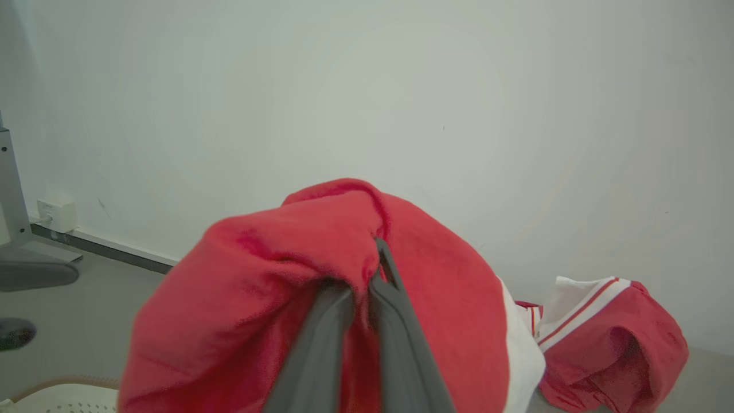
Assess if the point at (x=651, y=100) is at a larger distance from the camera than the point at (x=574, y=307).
yes

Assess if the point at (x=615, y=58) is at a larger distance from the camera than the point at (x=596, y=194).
no

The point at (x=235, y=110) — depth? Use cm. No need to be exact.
About 65 cm.

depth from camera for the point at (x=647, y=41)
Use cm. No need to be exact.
Approximately 49 cm.

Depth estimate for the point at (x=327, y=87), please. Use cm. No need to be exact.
The point at (x=327, y=87) sits about 61 cm away.

